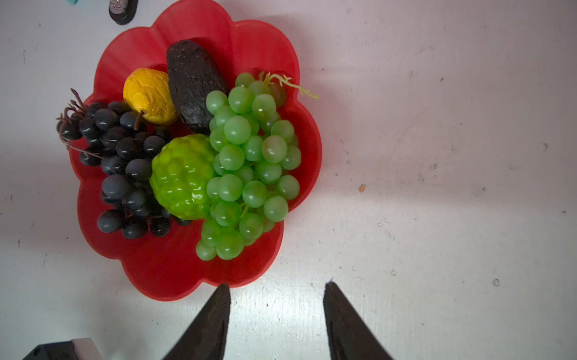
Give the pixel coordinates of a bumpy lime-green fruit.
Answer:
(184, 178)

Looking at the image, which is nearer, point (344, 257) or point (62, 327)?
point (344, 257)

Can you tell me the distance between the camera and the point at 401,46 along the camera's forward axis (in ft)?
0.63

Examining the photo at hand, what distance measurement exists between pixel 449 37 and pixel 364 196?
156 millimetres

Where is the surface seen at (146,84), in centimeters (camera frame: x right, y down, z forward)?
(-12.4, -8.4, 19.0)

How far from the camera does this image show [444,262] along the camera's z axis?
17.6 cm

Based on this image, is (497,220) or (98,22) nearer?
(497,220)

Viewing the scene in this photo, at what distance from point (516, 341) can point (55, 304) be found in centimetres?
50.4

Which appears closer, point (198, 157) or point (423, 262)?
point (198, 157)

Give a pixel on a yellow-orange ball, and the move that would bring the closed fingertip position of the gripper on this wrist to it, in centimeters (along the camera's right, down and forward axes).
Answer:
(149, 93), offset (-11.8, -12.6, 9.4)

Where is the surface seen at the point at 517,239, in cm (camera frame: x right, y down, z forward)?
(19.7, 4.6, 16.6)

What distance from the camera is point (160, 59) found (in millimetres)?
214

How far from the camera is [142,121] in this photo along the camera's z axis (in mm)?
192

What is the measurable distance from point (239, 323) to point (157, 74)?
0.828ft

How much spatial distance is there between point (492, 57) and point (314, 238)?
218 mm

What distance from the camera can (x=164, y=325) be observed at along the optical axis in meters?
0.23

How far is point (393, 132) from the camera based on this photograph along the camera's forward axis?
190 millimetres

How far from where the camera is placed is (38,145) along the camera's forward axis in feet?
0.96

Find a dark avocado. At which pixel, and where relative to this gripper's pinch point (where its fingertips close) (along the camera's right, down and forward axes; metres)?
(193, 81), offset (-0.072, -0.130, 0.081)

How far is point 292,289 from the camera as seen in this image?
20.3cm

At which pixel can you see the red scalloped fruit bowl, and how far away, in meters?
[174,280], 0.185 meters
